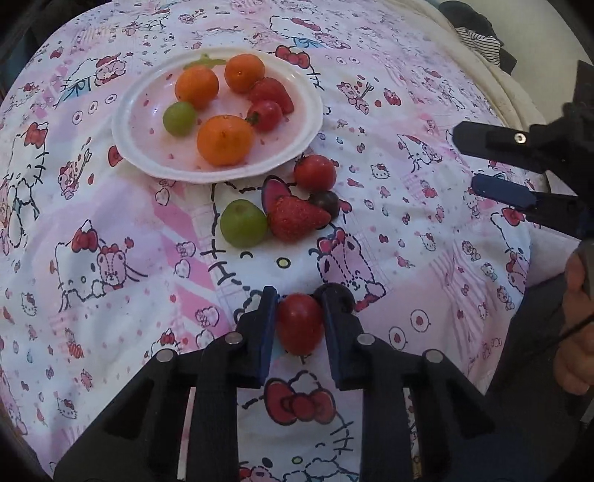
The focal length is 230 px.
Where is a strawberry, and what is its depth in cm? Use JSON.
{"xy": [295, 218], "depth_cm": 14.4}
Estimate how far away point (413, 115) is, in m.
0.247
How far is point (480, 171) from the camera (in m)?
0.250
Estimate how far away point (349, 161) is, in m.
0.204
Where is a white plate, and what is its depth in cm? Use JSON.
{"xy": [126, 129], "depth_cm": 13.7}
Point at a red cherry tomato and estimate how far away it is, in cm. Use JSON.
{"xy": [299, 323], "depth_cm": 11.5}
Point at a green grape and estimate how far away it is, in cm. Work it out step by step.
Position in the image: (242, 223)
Edges: (224, 210), (263, 240)
Size in pixels = √((263 - 224)² + (240 - 210)²) = 49 px
Physical size ≈ 3.2 cm
Depth = focal length · physical size / size in pixels = 230 · 3.2 / 49 = 15.0 cm
